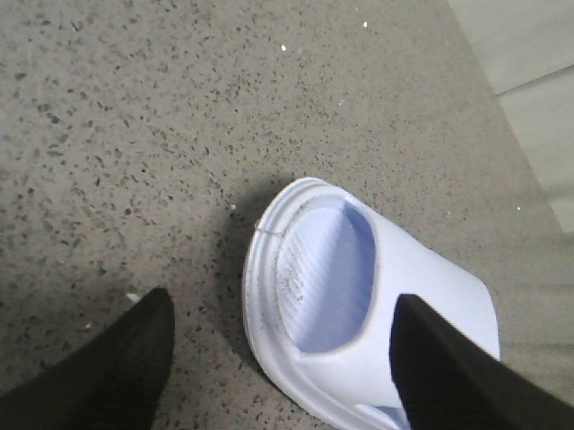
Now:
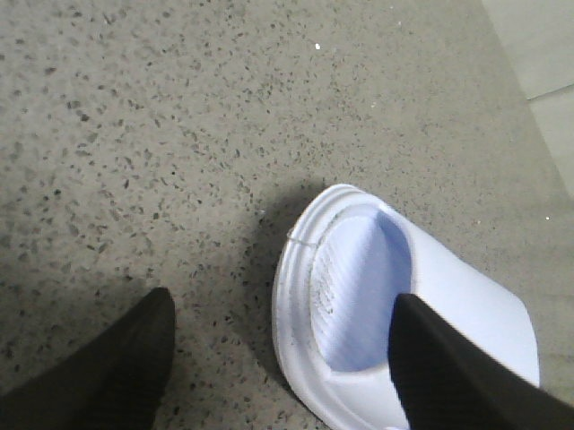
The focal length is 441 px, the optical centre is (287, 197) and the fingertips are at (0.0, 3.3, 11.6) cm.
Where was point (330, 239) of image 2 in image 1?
[297, 229]
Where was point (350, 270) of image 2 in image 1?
[319, 260]
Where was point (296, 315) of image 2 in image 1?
[264, 301]
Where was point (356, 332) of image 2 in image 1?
[326, 318]
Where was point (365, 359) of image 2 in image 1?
[333, 341]
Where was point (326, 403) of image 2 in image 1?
[296, 383]
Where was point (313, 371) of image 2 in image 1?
[282, 352]
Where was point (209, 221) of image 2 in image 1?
[180, 216]
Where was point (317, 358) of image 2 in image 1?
[286, 340]
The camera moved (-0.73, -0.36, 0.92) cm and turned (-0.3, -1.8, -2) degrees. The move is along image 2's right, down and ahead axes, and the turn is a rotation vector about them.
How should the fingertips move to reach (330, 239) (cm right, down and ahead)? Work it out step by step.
In image 1: (297, 229)
Lens distortion: small
Without the rotation = (297, 229) rotated by (0.3, 1.8, 2) degrees = (310, 227)
Parallax in x = 310 - 330 = -20 px
Pixels from centre = 310 - 287 = 23 px
Depth = (focal length · move right - pixels from centre · move ahead) / parallax = (441 · (-0.73) - 23 · 0.92) / (-20) = (-321.93 - 21.16) / (-20) = -343.09 / (-20) = 17.2 cm
Right of the camera = (x - centre x) · depth / focal length = (330 - 287) · 17.2 / 441 = 1.7 cm
Down from the camera = (y - centre y) · depth / focal length = (239 - 197) · 17.2 / 441 = 1.6 cm
Offset = (right, down, depth) - fingertips = (1.7, 1.6, 17.2) - (0.0, 3.3, 11.6) = (1.7, -1.7, 5.6) cm
Would the fingertips close on that exact spot? no
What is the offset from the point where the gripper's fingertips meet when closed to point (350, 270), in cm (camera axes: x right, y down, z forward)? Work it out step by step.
In image 1: (319, 260)
Lens distortion: small
Without the rotation = (319, 260) rotated by (0.3, 1.8, 2) degrees = (331, 259)
Parallax in x = 331 - 350 = -19 px
Pixels from centre = 331 - 287 = 44 px
Depth = (focal length · move right - pixels from centre · move ahead) / parallax = (441 · (-0.73) - 44 · 0.92) / (-19) = (-321.93 - 40.48) / (-19) = -362.41 / (-19) = 19.1 cm
Right of the camera = (x - centre x) · depth / focal length = (350 - 287) · 19.1 / 441 = 2.7 cm
Down from the camera = (y - centre y) · depth / focal length = (270 - 197) · 19.1 / 441 = 3.2 cm
Offset = (right, down, depth) - fingertips = (2.7, 3.2, 19.1) - (0.0, 3.3, 11.6) = (2.7, -0.1, 7.5) cm
Would the fingertips close on that exact spot? no
